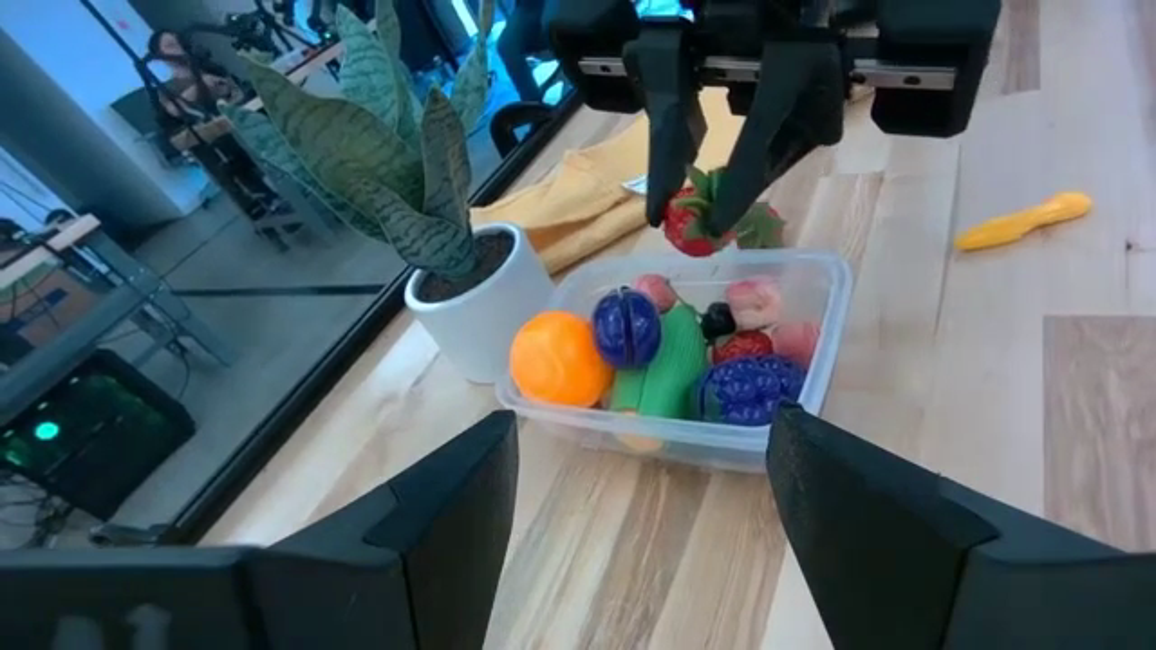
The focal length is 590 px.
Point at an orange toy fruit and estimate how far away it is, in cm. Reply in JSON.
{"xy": [560, 371], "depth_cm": 29.6}
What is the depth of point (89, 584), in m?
0.036
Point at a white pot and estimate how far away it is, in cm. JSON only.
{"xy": [472, 322], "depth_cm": 38.2}
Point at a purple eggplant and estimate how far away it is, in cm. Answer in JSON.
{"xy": [627, 325], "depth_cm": 27.7}
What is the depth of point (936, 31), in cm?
20.4
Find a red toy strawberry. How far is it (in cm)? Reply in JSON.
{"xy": [748, 343], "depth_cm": 29.9}
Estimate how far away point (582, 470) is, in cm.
32.8
